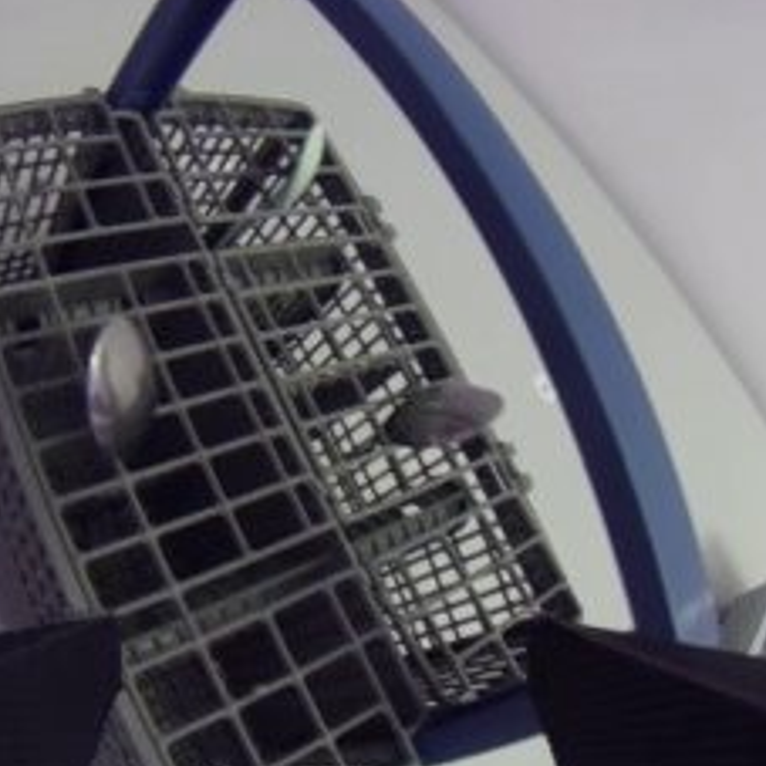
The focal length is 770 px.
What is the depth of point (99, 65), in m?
0.40
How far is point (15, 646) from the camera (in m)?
0.07
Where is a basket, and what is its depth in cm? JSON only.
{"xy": [315, 565], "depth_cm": 19.6}
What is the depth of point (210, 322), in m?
0.21
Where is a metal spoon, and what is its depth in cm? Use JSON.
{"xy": [119, 362], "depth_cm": 18.3}
